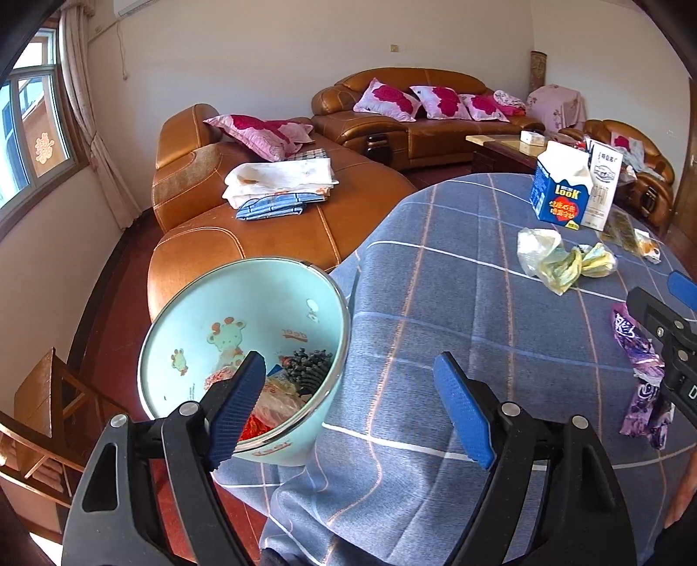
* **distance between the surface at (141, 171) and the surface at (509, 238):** 2694 mm
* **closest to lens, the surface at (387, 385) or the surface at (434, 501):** the surface at (434, 501)
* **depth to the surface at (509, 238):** 264 mm
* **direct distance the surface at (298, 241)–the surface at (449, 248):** 554 mm
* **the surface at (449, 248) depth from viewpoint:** 253 mm
